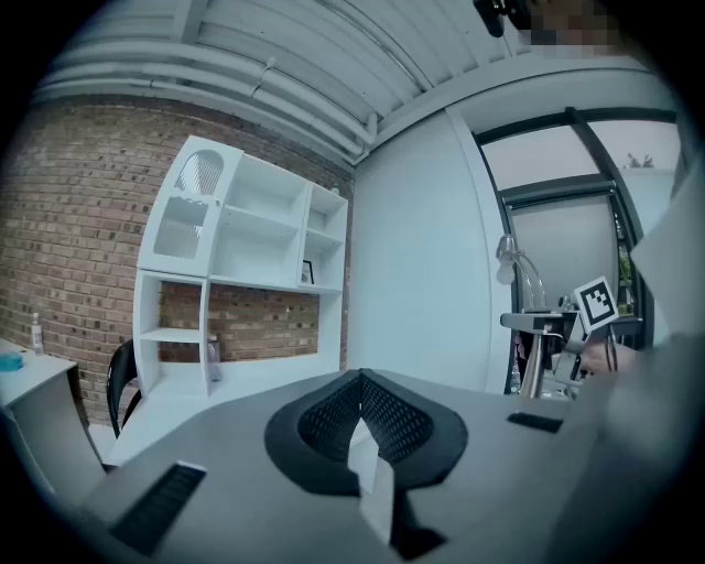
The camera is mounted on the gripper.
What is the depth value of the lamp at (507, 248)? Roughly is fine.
28 cm
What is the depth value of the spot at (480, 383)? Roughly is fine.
64 cm
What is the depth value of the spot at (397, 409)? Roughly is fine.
7 cm
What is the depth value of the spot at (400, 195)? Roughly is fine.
114 cm
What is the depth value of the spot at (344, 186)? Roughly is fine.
149 cm
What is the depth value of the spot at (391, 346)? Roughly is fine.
106 cm
